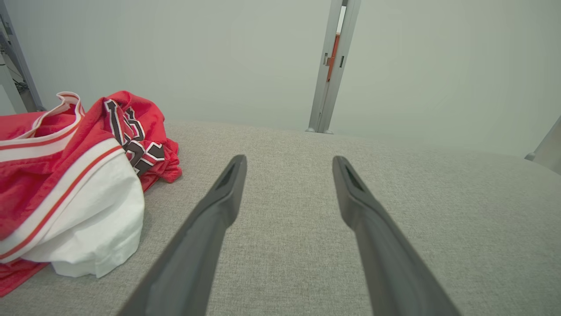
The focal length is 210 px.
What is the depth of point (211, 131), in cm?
41.9
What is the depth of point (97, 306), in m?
0.160
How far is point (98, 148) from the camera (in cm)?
19.2
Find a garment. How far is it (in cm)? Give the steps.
Location: (74, 176)
Edge pixels: (90, 108), (90, 273)
Span in the image = 273 − 108 = 165 px
Real span ≈ 15.1 cm
Distance = focal length × real span ÷ span in the image = 210 × 15.1 ÷ 165 = 19.2 cm
